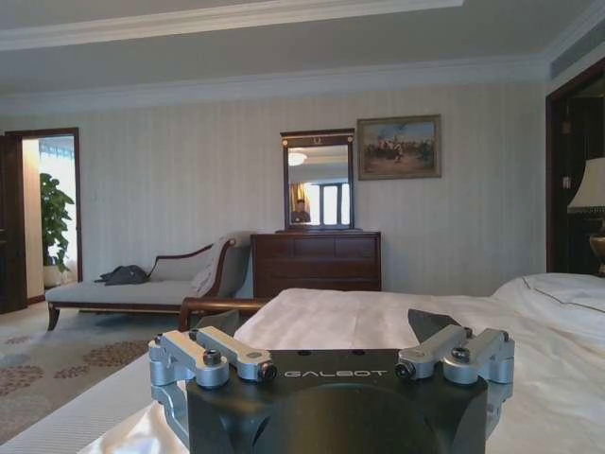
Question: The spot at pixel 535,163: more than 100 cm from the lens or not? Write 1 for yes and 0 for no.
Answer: 1

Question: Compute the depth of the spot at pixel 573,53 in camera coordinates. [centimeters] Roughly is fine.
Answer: About 284 cm.

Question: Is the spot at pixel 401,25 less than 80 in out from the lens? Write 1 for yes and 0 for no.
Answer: 0

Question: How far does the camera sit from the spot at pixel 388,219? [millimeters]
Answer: Its depth is about 3497 mm.

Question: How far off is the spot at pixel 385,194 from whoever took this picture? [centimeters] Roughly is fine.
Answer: Approximately 350 cm.

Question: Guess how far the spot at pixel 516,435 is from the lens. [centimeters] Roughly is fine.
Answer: Close to 60 cm.

